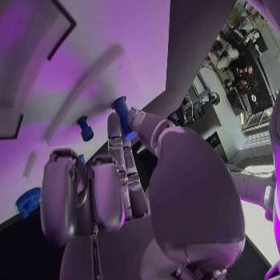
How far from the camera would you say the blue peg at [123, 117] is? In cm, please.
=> 12.6
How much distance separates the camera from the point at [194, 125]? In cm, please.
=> 140.6
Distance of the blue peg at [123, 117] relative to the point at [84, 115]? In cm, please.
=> 4.5
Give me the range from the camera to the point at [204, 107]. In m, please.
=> 1.356
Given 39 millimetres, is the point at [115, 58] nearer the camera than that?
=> No.
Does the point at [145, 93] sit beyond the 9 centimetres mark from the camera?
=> Yes.
